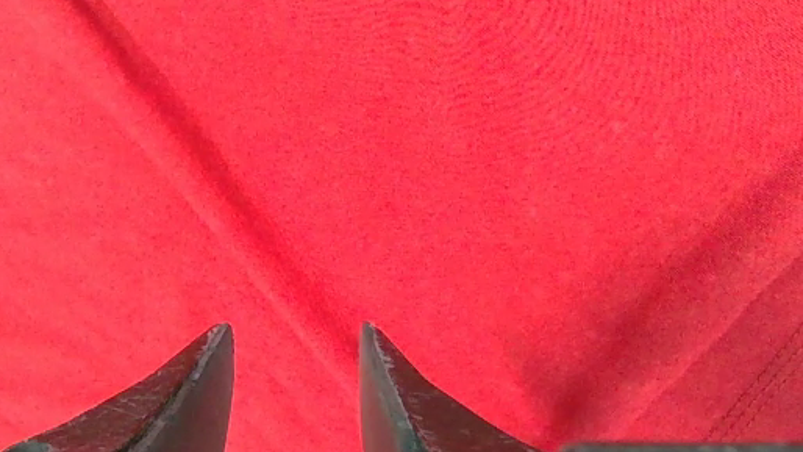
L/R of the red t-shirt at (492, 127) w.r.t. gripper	right
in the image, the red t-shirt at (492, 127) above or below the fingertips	above
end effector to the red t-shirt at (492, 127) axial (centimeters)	8
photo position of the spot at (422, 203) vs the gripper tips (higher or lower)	higher
